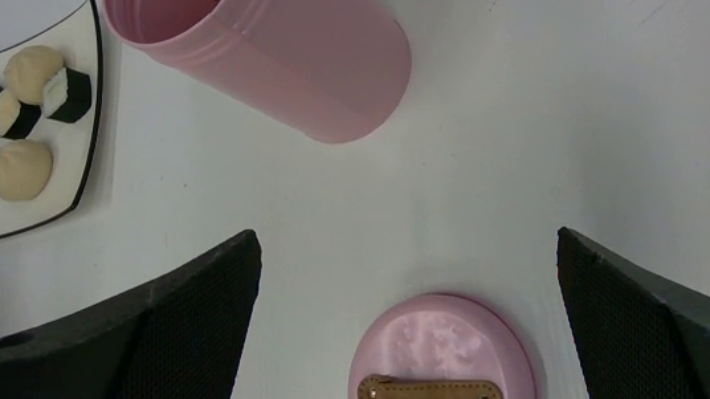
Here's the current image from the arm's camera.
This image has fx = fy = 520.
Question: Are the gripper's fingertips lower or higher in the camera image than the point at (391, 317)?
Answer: Higher.

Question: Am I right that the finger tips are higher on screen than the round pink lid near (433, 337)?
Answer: Yes.

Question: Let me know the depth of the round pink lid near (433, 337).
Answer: 0.281 m.

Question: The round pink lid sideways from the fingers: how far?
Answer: 0.014 m to the right.

